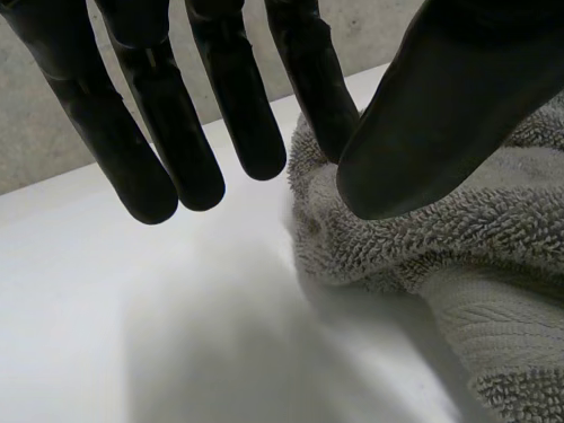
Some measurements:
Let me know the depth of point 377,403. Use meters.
0.159
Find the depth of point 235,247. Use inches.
11.4
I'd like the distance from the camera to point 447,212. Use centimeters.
15.6
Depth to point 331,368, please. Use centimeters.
17.8
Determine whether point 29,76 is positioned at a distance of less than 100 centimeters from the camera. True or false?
true
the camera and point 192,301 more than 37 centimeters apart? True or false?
false
